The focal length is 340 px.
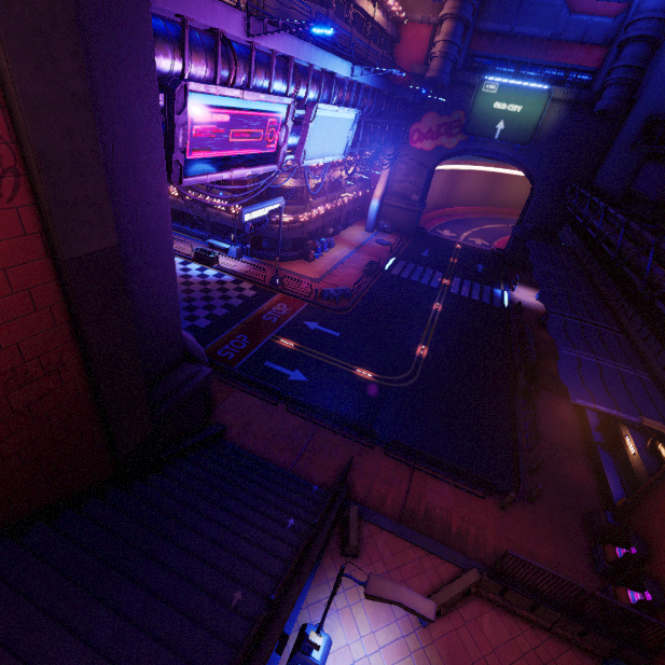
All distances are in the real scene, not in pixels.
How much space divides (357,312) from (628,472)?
62.1 feet

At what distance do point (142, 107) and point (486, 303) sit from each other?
32265 mm

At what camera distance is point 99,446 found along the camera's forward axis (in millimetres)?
9738

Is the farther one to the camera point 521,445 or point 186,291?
point 186,291

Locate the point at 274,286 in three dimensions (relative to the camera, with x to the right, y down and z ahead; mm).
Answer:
(-4949, -3943, 29277)

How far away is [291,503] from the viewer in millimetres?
12836

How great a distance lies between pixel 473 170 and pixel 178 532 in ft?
227

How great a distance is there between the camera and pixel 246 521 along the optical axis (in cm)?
1138

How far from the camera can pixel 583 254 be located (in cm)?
3034

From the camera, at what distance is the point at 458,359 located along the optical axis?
24951 mm

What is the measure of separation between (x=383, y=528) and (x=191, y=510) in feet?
24.2

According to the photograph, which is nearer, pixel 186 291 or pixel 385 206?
pixel 186 291

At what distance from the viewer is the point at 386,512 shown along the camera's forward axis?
1445cm

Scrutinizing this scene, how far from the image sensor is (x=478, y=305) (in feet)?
108

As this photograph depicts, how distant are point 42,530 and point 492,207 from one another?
257 ft

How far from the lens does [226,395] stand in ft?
60.3

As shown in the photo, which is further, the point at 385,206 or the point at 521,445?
the point at 385,206

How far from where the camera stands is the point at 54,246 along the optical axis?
665 cm

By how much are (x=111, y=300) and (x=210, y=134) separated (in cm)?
738

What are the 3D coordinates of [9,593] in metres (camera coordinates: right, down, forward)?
(-6.25, 5.04, 6.75)

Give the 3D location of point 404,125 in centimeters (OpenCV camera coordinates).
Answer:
(828, -2376, 3929)

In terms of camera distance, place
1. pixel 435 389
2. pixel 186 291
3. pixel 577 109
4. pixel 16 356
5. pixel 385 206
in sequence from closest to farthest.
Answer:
pixel 16 356 → pixel 435 389 → pixel 186 291 → pixel 577 109 → pixel 385 206

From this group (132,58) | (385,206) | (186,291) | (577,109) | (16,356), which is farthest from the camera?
(385,206)
